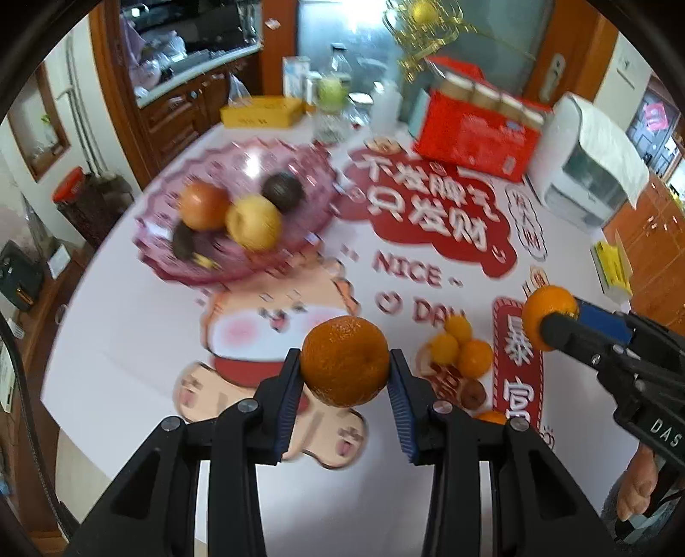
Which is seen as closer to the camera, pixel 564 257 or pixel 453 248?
pixel 453 248

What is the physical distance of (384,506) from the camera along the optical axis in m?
0.196

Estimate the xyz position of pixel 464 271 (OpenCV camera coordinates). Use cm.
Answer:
(17.7, -2.8, 34.7)

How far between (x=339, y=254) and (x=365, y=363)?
25.0 centimetres

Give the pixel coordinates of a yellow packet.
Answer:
[612, 268]

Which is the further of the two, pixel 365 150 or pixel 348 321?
pixel 365 150

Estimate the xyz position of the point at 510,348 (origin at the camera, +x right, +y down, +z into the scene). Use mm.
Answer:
(226, 77, 292)

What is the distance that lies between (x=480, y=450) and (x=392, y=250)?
0.308 metres

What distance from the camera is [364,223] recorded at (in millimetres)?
372

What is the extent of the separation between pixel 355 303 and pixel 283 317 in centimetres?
8.5

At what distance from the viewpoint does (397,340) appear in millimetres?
288

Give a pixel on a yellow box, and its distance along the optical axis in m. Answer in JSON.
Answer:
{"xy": [260, 114], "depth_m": 0.477}

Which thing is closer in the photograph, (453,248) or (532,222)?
(453,248)

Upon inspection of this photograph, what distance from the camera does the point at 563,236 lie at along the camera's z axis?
16.95 inches

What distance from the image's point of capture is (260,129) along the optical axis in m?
0.506

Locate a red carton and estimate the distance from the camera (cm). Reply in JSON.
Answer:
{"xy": [471, 137], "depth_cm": 41.6}

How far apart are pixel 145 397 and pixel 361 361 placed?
27.9cm

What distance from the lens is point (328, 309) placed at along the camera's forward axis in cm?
29.9

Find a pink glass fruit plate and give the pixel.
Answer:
(299, 169)

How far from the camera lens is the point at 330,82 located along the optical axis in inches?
17.66

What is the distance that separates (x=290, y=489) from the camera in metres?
0.200

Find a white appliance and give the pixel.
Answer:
(587, 180)
